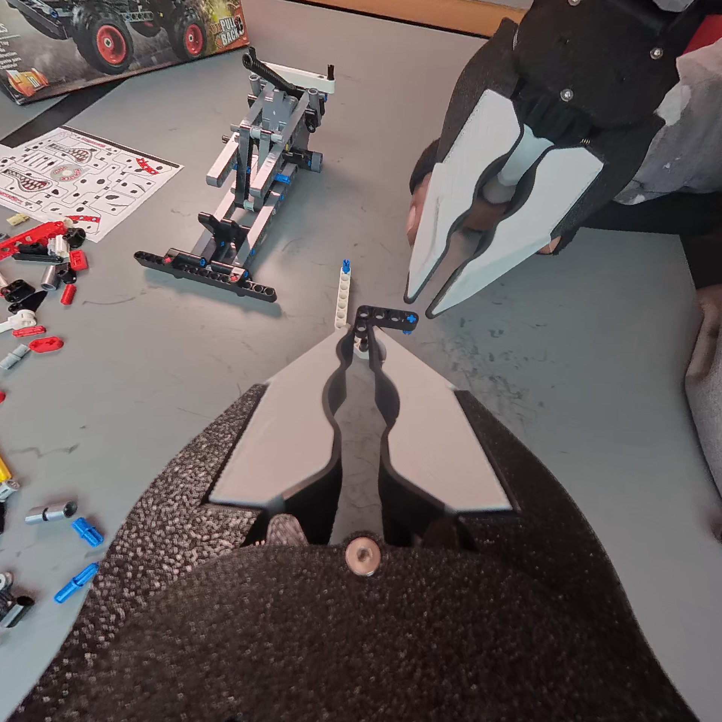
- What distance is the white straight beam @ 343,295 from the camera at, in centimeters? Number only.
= 21.2
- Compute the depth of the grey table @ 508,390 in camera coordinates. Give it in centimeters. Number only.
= 19.3
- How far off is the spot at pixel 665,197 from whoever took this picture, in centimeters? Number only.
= 25.5
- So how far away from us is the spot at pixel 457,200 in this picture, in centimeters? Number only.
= 14.1
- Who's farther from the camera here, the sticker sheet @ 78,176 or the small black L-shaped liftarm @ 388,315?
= sticker sheet
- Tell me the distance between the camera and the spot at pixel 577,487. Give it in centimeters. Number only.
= 16.8
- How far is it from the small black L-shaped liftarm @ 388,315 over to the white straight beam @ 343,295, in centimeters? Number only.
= 6.9
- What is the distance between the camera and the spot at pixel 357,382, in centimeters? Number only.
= 18.9
